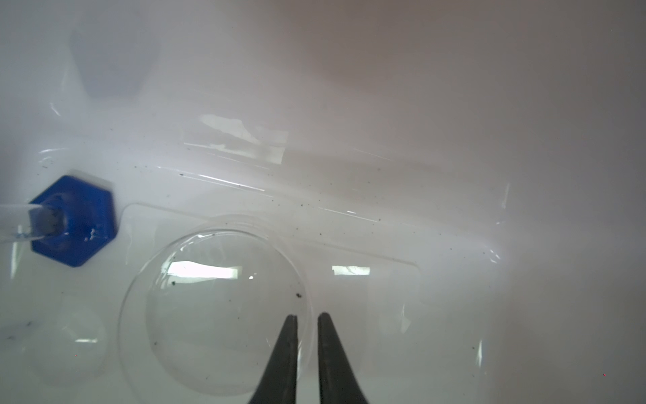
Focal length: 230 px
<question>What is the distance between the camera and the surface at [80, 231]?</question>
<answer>I'd say 11.5 centimeters.</answer>
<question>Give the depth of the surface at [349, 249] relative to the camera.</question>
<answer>13.0 centimeters, roughly.</answer>
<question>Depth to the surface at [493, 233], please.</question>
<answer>14.1 centimeters from the camera.</answer>
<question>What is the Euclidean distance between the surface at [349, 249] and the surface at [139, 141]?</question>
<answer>~12.9 centimeters</answer>
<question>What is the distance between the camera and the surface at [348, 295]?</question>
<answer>The camera is 13.0 centimeters from the surface at [348, 295].</answer>
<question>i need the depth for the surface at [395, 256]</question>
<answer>It's about 13.3 centimeters away.</answer>
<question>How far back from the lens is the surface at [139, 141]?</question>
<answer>Close to 12.2 centimeters.</answer>
